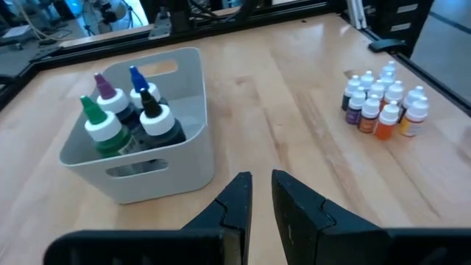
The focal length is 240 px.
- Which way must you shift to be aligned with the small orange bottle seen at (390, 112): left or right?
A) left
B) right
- B
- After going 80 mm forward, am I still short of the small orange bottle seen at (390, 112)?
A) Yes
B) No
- A
